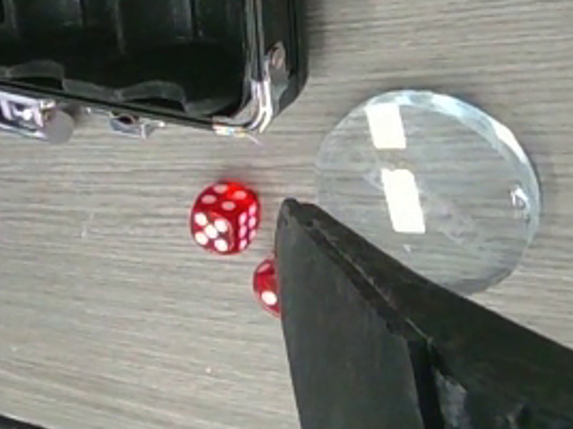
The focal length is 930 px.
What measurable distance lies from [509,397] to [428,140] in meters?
0.203

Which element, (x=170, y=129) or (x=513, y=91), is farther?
(x=170, y=129)

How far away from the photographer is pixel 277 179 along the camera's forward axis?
311mm

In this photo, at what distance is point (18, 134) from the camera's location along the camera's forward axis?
0.355 m

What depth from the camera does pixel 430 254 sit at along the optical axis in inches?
11.49

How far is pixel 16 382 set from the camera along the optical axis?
453 millimetres

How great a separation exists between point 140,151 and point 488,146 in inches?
4.94

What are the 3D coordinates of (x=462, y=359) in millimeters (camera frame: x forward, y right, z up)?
(87, 15, -12)

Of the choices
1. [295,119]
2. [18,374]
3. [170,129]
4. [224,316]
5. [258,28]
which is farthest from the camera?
[18,374]

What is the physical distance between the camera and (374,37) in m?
0.269

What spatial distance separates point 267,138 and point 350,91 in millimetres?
36

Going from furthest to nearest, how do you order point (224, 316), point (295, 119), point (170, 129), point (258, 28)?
point (224, 316), point (170, 129), point (295, 119), point (258, 28)

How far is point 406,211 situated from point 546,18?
71 millimetres

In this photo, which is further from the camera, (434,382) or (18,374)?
(18,374)

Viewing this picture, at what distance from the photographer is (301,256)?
0.429 feet

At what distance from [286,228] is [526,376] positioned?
0.208 ft

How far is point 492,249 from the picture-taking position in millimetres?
281

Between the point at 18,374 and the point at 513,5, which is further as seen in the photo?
the point at 18,374

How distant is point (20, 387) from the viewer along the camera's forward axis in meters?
0.452

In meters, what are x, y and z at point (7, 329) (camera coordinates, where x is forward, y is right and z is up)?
(0.434, -0.132, -0.055)

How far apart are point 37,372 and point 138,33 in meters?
0.220

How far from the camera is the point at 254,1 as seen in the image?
0.240 meters

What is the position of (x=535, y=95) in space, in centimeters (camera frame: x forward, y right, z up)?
(25.7, 6.3, 3.2)
